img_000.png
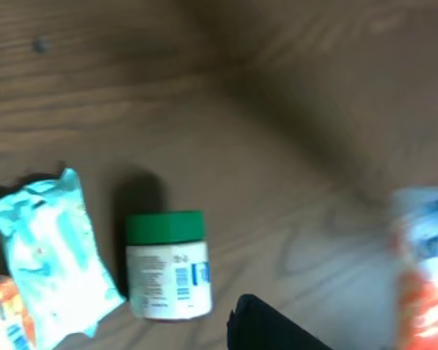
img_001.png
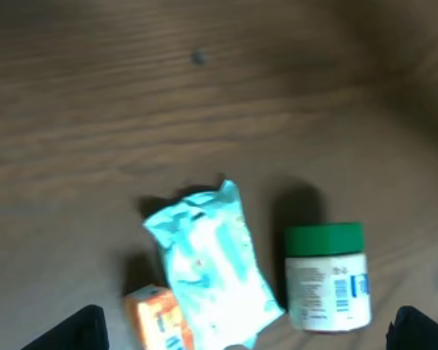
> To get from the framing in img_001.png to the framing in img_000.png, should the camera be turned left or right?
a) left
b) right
b
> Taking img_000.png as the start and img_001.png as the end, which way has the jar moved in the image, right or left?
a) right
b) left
a
